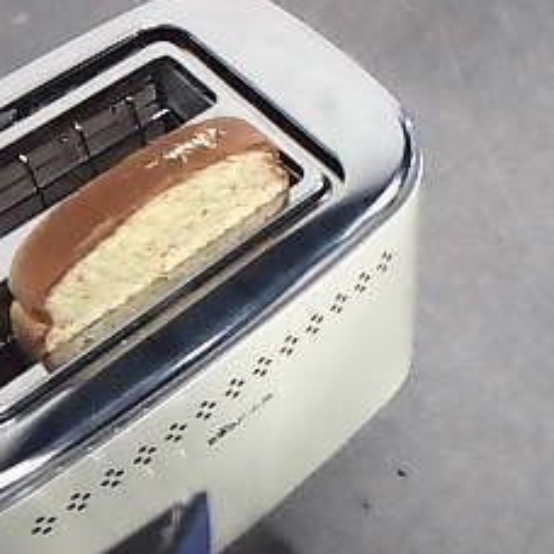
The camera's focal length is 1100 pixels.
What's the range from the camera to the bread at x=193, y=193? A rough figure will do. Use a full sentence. In camera coordinates, the bread at x=193, y=193 has a depth of 14 inches.
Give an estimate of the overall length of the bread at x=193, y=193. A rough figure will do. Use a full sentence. End to end, the bread at x=193, y=193 spans about 4 inches.
